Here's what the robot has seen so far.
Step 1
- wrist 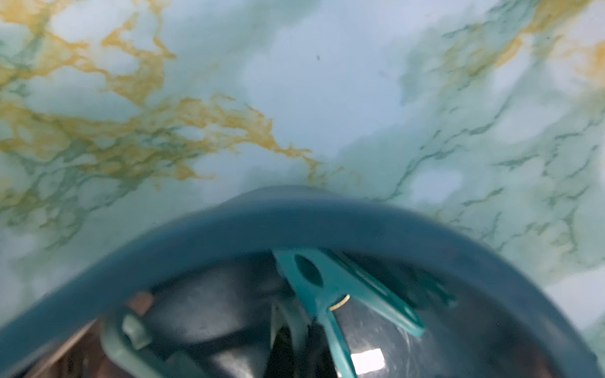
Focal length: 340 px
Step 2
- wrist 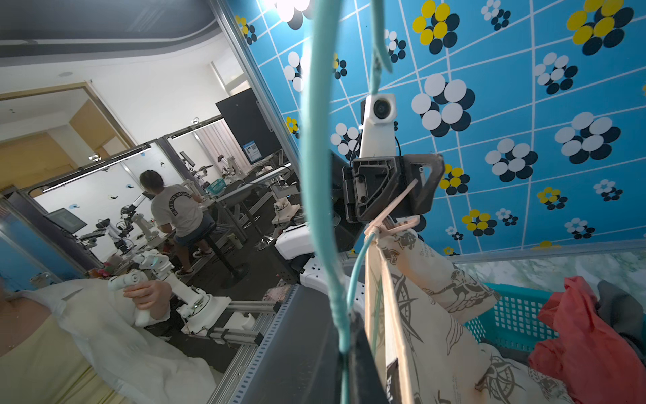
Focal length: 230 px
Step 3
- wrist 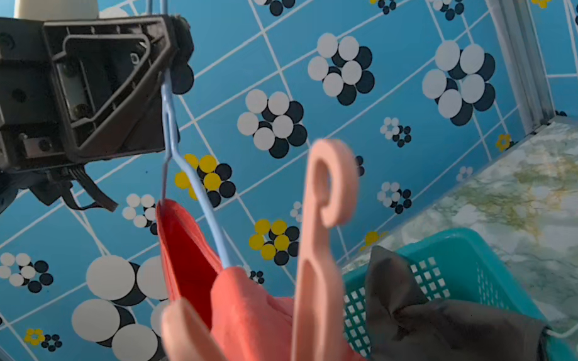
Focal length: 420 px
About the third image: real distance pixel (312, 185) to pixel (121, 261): 69 cm
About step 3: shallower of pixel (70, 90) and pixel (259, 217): pixel (70, 90)
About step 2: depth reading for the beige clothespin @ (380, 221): 22 cm
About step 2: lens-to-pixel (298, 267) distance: 54 cm
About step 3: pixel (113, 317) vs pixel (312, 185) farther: pixel (113, 317)
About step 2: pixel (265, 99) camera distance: 67 cm
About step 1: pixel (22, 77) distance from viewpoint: 9 cm
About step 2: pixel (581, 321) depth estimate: 37 cm
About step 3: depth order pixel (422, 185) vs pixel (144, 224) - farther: pixel (422, 185)
